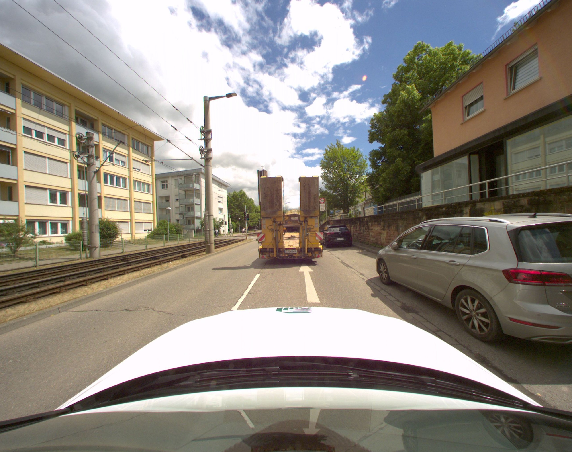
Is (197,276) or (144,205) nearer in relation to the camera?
(197,276)

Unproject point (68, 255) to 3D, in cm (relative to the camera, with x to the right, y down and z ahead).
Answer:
(-1479, 198, 1509)

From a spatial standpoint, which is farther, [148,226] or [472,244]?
[148,226]

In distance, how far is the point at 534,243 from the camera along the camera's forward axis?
7.77ft

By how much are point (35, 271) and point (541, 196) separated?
1687cm

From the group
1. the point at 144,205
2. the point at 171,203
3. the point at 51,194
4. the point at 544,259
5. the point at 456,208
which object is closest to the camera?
the point at 544,259

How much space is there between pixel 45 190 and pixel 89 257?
1079 centimetres

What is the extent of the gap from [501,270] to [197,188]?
158 feet

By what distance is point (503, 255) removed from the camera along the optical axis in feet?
8.08

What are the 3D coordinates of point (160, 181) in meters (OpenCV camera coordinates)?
(-28.06, -9.81, 49.02)

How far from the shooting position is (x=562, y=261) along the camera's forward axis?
85.9 inches

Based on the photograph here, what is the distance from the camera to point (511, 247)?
7.94 ft

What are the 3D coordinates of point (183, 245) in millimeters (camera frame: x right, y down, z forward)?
(-10380, 1972, 22237)

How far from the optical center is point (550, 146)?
6.61 metres

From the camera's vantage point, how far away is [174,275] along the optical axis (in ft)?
23.5

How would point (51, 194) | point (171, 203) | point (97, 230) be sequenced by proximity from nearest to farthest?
point (97, 230), point (51, 194), point (171, 203)

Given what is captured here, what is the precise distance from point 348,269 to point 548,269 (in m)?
5.46

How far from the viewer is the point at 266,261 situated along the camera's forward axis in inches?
372

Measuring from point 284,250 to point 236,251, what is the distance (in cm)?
579

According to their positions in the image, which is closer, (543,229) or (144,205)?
(543,229)

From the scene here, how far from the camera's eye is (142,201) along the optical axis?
28.8 m

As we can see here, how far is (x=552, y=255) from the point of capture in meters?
2.33

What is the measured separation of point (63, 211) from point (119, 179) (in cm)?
727
